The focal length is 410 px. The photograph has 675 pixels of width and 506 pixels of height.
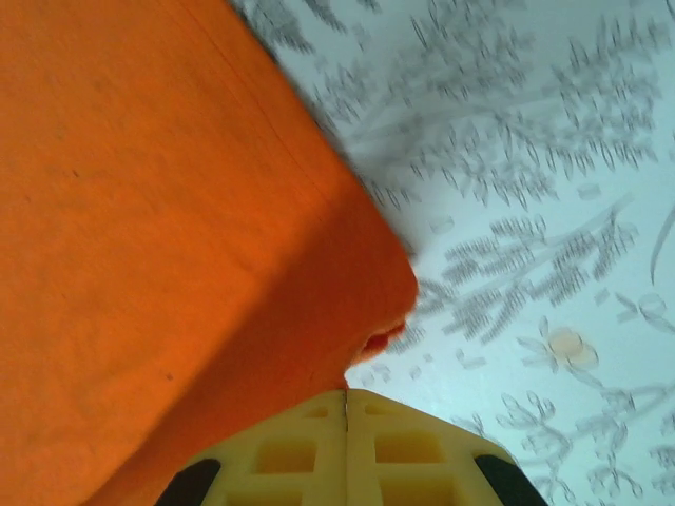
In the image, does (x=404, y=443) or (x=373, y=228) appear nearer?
(x=404, y=443)

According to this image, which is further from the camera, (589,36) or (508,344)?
(508,344)

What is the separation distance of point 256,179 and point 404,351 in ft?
0.298

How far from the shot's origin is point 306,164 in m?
0.154

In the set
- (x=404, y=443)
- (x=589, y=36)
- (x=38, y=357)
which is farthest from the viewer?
(x=38, y=357)

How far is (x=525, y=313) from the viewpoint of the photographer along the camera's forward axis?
148mm

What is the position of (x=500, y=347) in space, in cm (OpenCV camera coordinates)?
(6.0, 3.6, 15.4)

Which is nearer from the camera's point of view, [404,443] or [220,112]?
[404,443]

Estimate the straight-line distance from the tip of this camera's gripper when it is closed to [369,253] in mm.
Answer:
72

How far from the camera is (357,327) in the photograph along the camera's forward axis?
0.540 ft

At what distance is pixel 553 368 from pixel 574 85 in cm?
9.7

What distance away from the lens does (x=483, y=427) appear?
0.546 ft

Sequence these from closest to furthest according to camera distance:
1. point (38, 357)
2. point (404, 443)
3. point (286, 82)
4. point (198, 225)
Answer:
point (404, 443)
point (286, 82)
point (198, 225)
point (38, 357)

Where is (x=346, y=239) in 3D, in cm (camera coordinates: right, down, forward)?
(0.2, -0.5, 15.7)

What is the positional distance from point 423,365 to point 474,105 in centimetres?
10.0

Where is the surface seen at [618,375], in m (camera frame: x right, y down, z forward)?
(0.098, 0.044, 0.144)

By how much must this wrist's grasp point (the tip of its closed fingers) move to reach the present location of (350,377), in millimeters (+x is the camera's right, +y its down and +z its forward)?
(3, 19, 86)

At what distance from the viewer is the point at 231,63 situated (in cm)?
15.1

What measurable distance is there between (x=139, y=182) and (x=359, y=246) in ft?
0.335

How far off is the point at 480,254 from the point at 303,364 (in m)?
0.088

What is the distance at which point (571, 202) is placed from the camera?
0.434 feet

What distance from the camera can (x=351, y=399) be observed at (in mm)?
84

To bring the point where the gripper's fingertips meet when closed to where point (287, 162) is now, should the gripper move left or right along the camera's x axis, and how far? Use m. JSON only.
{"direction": "left", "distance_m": 0.021}

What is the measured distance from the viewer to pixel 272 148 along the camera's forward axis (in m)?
0.156

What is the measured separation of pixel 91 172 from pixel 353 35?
0.133 meters

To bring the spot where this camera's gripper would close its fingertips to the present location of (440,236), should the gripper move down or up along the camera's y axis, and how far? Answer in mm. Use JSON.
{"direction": "up", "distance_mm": 41}

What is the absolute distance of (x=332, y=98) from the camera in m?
0.146
